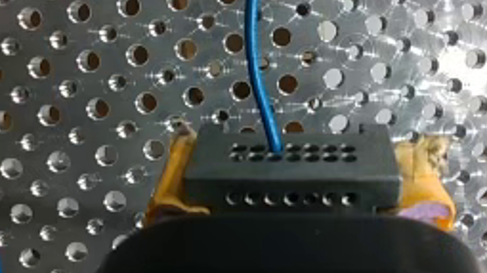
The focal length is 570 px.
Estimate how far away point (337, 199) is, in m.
0.110
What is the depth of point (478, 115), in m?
0.264
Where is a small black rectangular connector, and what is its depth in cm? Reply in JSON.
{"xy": [333, 174], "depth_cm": 10.9}
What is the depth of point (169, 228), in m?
0.086
